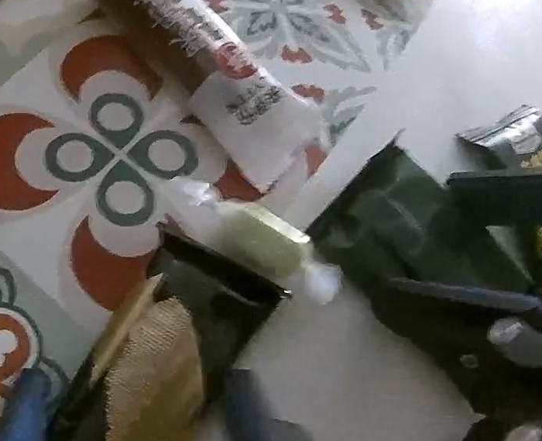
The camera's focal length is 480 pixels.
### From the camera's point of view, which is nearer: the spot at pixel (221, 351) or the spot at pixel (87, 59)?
spot at pixel (221, 351)

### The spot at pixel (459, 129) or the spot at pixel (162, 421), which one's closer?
spot at pixel (162, 421)

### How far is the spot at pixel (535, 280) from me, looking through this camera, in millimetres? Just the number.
161

